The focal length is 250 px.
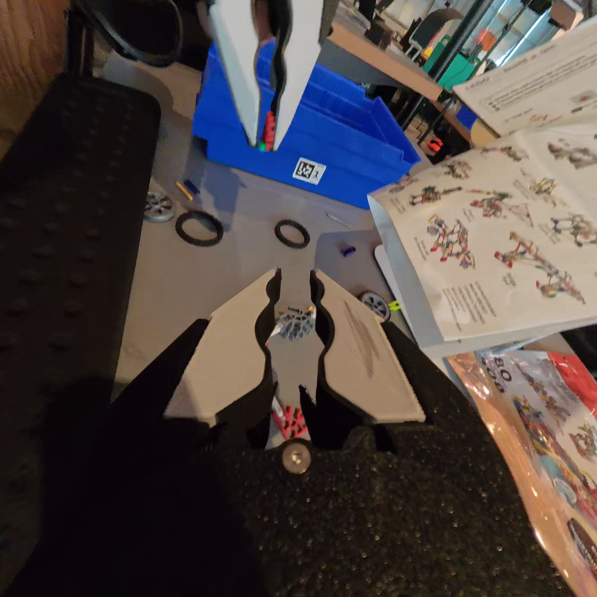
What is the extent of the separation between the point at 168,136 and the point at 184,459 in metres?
0.389

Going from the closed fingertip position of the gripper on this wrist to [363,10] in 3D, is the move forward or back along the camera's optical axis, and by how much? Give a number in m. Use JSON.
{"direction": "forward", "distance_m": 1.749}

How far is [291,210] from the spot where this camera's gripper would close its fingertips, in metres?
0.216

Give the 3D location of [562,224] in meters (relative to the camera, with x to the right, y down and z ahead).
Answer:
(0.185, -0.052, 0.175)

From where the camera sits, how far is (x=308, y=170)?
351 millimetres

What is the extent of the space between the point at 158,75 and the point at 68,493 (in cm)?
52.8

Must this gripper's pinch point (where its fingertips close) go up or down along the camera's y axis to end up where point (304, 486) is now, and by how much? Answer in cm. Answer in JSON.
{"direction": "down", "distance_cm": 5.1}

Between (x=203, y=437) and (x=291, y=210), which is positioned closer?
(x=203, y=437)

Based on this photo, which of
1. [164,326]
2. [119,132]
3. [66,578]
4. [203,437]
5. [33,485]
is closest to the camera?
[66,578]

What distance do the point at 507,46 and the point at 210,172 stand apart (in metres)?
6.112

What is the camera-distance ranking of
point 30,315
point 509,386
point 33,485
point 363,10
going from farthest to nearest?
1. point 363,10
2. point 509,386
3. point 30,315
4. point 33,485

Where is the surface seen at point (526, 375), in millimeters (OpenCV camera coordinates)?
(312, 105, 342)

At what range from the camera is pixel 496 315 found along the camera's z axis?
15.3 cm

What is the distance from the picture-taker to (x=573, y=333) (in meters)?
1.049

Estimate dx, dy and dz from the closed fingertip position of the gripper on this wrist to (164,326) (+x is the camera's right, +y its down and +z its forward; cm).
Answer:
(-10.4, 3.7, 4.2)

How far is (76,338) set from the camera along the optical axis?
149 mm

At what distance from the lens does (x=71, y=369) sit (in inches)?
5.56

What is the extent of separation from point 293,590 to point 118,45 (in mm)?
437

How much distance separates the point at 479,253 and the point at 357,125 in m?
0.435

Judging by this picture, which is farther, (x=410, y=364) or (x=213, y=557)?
(x=410, y=364)

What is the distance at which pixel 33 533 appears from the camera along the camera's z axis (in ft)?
0.351

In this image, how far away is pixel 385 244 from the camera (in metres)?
0.270

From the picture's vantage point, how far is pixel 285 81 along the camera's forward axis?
15.6 centimetres

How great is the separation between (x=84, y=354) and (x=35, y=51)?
668mm

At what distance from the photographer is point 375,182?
14.82 inches

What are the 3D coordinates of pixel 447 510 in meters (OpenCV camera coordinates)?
(0.026, 0.038, 0.044)
